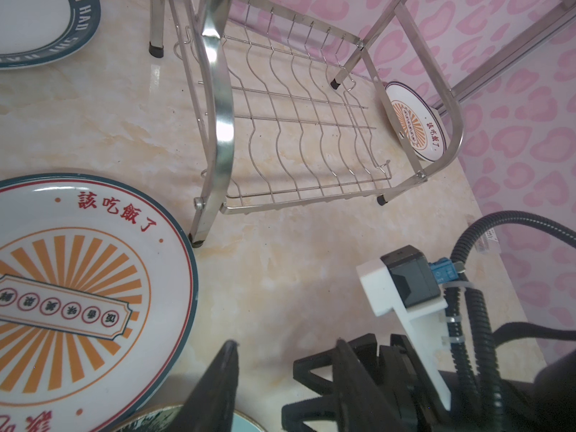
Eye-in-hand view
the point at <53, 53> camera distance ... 214 millimetres.
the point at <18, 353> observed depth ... 156 millimetres.
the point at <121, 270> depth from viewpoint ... 199 millimetres.
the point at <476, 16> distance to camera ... 504 millimetres.
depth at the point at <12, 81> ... 210 millimetres.
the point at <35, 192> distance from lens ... 181 millimetres.
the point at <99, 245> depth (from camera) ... 197 millimetres.
